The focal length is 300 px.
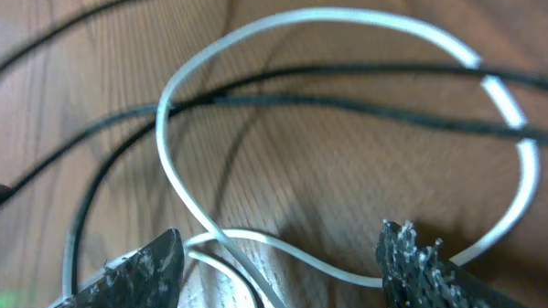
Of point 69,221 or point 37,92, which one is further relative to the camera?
point 37,92

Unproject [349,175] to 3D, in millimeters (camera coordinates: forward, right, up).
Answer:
(120, 31, -8)

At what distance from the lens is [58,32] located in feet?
0.967

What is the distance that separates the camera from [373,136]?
0.121 meters

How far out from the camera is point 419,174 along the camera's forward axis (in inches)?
4.29

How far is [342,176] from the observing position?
121mm

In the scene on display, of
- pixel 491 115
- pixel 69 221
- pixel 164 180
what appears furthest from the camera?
pixel 69 221

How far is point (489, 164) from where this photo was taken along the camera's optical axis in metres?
0.101

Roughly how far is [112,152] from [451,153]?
7.38 inches

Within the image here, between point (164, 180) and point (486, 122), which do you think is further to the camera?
point (164, 180)

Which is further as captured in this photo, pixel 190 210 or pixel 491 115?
pixel 190 210

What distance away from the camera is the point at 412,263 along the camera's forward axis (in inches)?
2.93

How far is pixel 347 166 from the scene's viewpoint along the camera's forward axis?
0.398 ft

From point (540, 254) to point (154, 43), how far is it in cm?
23.5

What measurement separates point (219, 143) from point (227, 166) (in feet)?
0.050

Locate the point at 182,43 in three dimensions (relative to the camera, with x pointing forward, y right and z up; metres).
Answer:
(0.198, -0.062, 0.075)

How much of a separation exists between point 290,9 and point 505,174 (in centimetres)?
13.0

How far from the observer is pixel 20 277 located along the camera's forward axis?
0.189m

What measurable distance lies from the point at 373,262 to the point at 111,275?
3.26 inches

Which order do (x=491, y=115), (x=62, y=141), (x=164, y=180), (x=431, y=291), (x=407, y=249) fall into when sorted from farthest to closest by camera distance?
(x=62, y=141) > (x=164, y=180) > (x=491, y=115) > (x=407, y=249) > (x=431, y=291)

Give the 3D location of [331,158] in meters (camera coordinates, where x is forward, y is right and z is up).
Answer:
(0.126, 0.024, -0.002)

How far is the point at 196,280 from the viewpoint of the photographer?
13.4 centimetres

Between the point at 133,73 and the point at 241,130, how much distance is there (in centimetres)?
11.4
